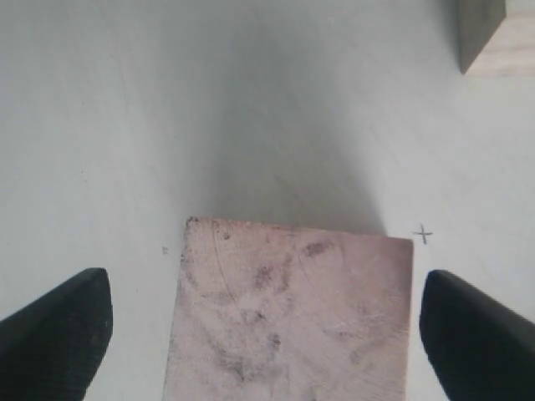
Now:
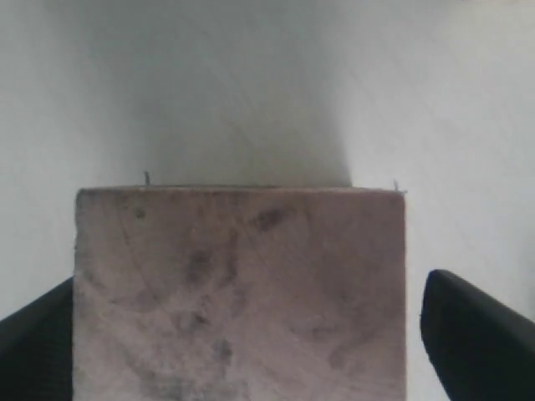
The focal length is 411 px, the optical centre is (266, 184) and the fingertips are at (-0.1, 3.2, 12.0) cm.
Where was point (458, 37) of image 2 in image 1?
[462, 102]
